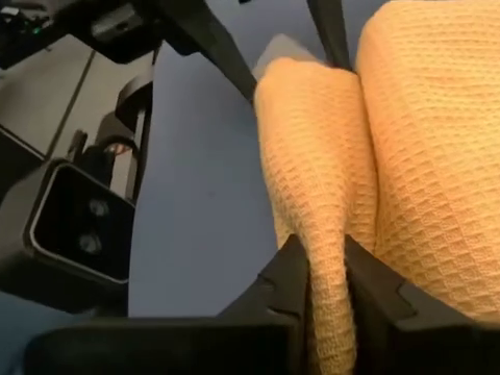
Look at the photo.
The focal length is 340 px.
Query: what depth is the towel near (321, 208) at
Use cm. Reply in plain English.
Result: The towel near (321, 208) has a depth from the camera of 9.2 cm.
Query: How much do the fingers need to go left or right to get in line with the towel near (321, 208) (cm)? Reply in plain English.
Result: Centering the tool tip on the towel near (321, 208) calls for a sideways translation of 0.2 cm left.
